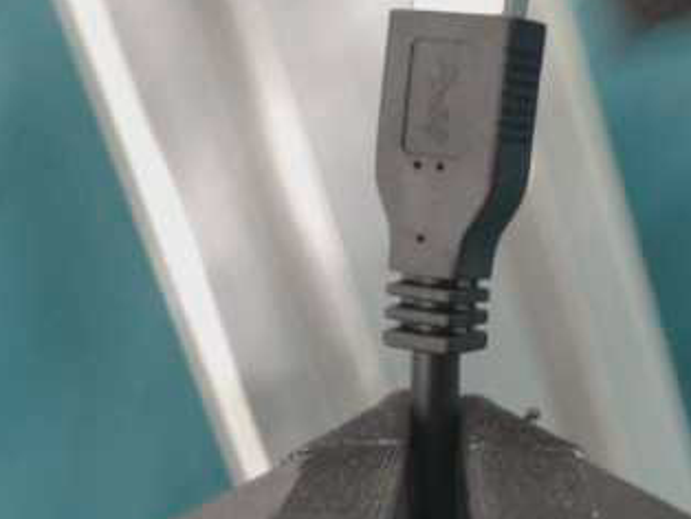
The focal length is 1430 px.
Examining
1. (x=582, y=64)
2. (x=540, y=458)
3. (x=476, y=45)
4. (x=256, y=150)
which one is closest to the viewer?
(x=540, y=458)

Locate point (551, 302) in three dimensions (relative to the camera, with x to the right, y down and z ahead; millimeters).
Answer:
(29, 6, 201)

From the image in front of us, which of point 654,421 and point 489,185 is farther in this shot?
point 654,421

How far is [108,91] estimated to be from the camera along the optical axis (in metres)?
0.193

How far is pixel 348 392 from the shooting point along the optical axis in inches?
7.63

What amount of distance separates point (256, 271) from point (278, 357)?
1.2cm

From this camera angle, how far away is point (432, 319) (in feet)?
0.492

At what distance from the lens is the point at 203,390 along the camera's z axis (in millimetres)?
212

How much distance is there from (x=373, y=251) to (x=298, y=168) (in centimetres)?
1.5

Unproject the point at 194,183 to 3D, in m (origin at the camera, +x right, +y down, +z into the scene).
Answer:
(-0.019, -0.010, 0.188)

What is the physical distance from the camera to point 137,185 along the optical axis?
206 mm

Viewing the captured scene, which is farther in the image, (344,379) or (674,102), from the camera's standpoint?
(674,102)

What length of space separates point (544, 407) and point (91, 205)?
70 mm

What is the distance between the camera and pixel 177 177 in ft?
0.615

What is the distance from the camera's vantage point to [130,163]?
0.204 metres

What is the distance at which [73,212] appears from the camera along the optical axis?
8.11 inches

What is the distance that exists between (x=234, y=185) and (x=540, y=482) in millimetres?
84

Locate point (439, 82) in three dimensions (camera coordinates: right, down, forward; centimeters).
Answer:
(0.9, -1.8, 14.7)

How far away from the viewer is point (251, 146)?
0.187 metres

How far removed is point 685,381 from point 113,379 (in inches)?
3.59

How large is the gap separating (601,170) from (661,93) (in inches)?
1.26

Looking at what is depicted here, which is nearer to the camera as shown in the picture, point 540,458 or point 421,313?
point 540,458

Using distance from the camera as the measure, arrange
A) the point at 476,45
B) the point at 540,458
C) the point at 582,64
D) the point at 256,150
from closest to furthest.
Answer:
the point at 540,458, the point at 476,45, the point at 256,150, the point at 582,64
